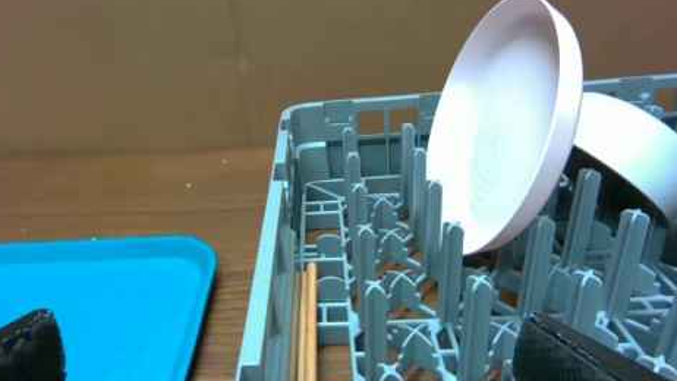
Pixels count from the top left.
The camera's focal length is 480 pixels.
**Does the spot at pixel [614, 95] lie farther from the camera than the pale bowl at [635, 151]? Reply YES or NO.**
YES

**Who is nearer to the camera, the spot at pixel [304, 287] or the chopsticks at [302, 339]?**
The chopsticks at [302, 339]

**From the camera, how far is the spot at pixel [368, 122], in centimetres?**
Approximately 50.0 centimetres

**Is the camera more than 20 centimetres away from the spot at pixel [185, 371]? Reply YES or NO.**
YES

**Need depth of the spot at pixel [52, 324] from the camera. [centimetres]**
Approximately 8.8 centimetres

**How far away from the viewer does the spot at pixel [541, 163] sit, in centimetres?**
Approximately 26.1 centimetres

